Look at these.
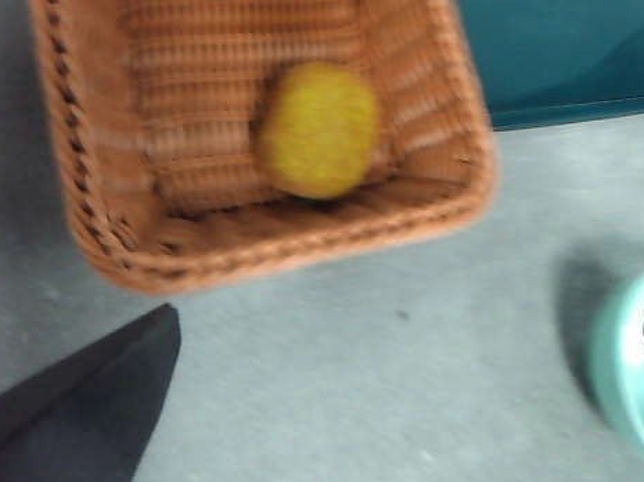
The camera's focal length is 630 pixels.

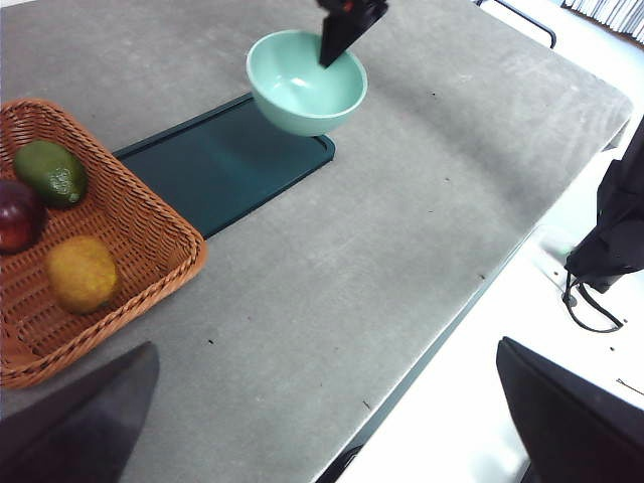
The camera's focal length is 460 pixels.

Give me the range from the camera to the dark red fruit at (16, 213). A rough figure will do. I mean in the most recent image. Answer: ~0.41 metres
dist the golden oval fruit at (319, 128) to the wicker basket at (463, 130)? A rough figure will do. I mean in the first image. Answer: ~0.08 metres
